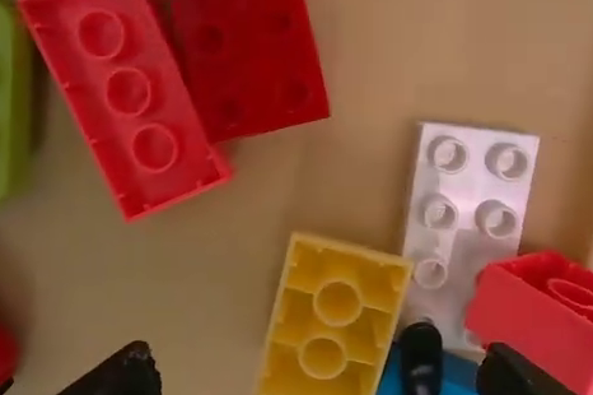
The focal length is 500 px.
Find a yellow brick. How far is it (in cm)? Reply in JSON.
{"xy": [341, 293], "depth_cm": 13.5}
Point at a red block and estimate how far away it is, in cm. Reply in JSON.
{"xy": [250, 64], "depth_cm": 12.0}
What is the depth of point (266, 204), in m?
0.15
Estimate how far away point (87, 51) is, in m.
0.13
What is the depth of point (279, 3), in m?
0.12
